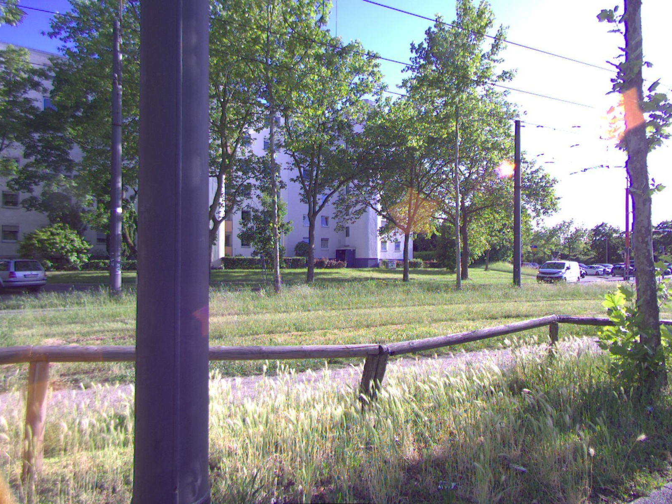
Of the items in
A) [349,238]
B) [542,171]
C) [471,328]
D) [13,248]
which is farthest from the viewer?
[349,238]

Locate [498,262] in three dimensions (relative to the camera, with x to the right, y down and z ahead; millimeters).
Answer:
(24159, 1502, 61558)

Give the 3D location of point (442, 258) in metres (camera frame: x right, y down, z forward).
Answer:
(15.03, 0.93, 58.42)

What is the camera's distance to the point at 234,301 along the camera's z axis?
11.4 metres

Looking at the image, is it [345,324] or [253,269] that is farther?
[253,269]

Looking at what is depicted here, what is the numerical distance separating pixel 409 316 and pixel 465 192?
2403cm

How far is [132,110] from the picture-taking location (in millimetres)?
1801

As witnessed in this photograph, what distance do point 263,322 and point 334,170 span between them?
2239cm

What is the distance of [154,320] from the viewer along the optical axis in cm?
847

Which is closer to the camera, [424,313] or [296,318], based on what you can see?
[296,318]

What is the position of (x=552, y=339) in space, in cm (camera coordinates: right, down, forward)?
(394, 153, 749)

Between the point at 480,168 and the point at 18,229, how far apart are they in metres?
37.6

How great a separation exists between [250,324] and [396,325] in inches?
116

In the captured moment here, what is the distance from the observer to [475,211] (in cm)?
3847

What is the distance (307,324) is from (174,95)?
6.85 m

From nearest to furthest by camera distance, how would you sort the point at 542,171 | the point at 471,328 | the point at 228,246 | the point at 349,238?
the point at 471,328, the point at 542,171, the point at 228,246, the point at 349,238

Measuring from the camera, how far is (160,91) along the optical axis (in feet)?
5.99

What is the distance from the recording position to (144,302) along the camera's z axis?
10.6m

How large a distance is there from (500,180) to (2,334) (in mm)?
32616

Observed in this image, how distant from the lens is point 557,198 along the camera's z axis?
106ft

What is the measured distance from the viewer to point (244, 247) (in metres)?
46.8

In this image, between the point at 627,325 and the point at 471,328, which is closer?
the point at 627,325

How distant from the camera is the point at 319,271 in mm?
35814
